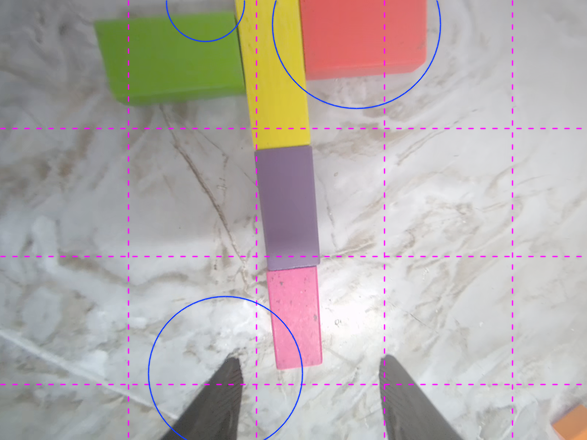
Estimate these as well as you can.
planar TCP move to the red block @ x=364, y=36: 2.6 centimetres right and 11.1 centimetres up
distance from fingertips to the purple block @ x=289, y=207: 7.2 centimetres
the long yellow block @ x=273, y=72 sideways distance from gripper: 1.8 centimetres left
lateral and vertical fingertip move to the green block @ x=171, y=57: 6.4 centimetres left and 10.2 centimetres up
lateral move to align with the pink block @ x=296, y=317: 0.9 centimetres left
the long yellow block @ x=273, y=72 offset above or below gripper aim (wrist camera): 9.7 centimetres up
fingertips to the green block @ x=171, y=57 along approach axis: 7.2 centimetres
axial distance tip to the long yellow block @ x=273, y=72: 7.4 centimetres
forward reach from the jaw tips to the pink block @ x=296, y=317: 4.5 centimetres
